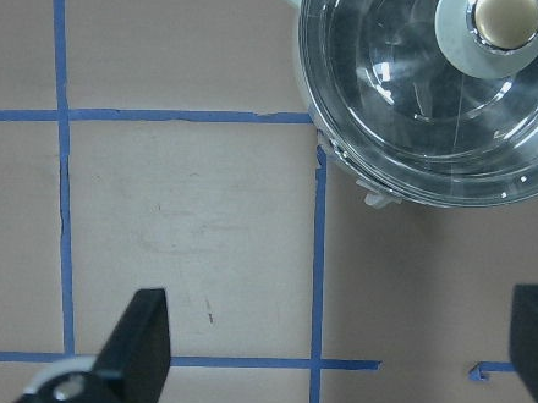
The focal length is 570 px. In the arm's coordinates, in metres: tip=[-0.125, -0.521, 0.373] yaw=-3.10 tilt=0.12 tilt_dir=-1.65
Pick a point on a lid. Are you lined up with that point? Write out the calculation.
Lid: pixel (478, 21)
Going straight down, the gripper lands at: (314, 167)
Gap right in the picture ≈ 0.090 m
Gap up in the picture ≈ 0.102 m
Picture right, in the arm's axes = (cos(yaw), sin(yaw)) = (cos(-3.10), sin(-3.10)) = (-0.999, -0.042)
Picture up, in the arm's axes = (-sin(yaw), cos(yaw)) = (0.042, -0.999)
Move = gap right × picture right + gap up × picture up = 0.090 × (-0.999, -0.042) + 0.102 × (0.042, -0.999) = (-0.086, -0.106) m
Goal = tip + move = (-0.125, -0.521) + (-0.086, -0.106) = (-0.211, -0.627) m
Length of the move = √((-0.086)² + (-0.106)²) = 0.136 m
Lined up (within 0.02 m)? 0.136 ≥ 0.02, so no
